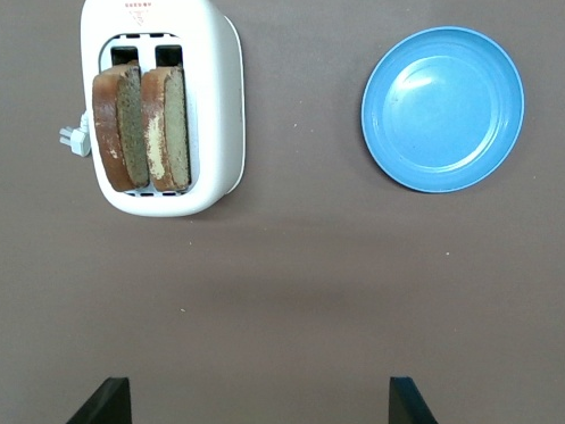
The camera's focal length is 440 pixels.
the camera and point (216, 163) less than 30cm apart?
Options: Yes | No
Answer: No
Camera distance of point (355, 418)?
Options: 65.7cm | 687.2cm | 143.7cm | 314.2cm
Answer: 65.7cm
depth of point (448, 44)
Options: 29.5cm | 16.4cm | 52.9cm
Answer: 52.9cm
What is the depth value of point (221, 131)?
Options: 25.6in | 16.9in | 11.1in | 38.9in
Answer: 16.9in
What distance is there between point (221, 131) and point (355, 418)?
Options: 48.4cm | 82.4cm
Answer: 48.4cm
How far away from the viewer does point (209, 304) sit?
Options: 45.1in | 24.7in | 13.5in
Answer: 24.7in
